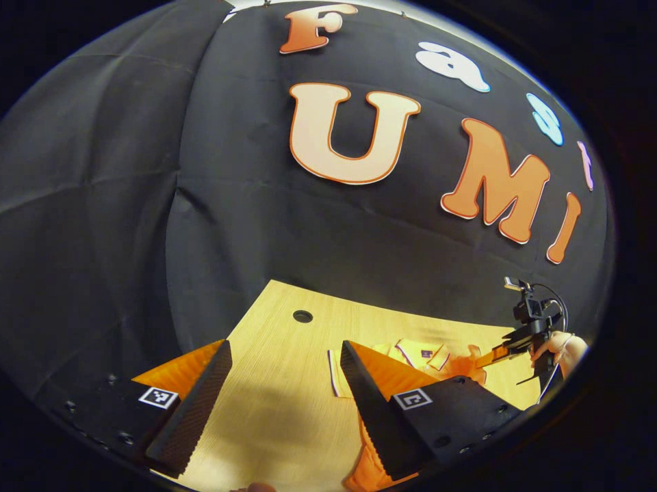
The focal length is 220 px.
- What's the distance to the spot at pixel (300, 318) from the camera position? Answer in a sentence.
- The spot at pixel (300, 318) appears at a camera distance of 574 mm.
- What's the as-the-crow-flies distance from the spot at pixel (291, 316) to the spot at pixel (441, 385)? Answer in a sentence.
- Between the spot at pixel (291, 316) and the spot at pixel (441, 385), the distance is 544 mm.
- What's nearer the camera in this picture, the spot at pixel (175, 393) or the spot at pixel (243, 292)? Answer in a sentence.
- In the depth comparison of the spot at pixel (175, 393) and the spot at pixel (243, 292), the closer one is the spot at pixel (175, 393).
- Work out how far the spot at pixel (291, 316) is from the camera's viewpoint. Answer in a sentence.
- In camera coordinates, the spot at pixel (291, 316) has a depth of 573 mm.
- Is the spot at pixel (250, 123) farther from the camera than the spot at pixel (441, 385), or is it the other way around? Answer in a sentence.
- Out of the spot at pixel (250, 123) and the spot at pixel (441, 385), the one further from the camera is the spot at pixel (250, 123).
- Let me know the depth of the spot at pixel (400, 310). Use a full sentence.
- The camera's distance to the spot at pixel (400, 310) comes out to 689 mm.
- Can you measure the spot at pixel (300, 318) to the spot at pixel (400, 310)? Answer in a sentence.
- The distance separating the spot at pixel (300, 318) and the spot at pixel (400, 310) is roughly 344 mm.
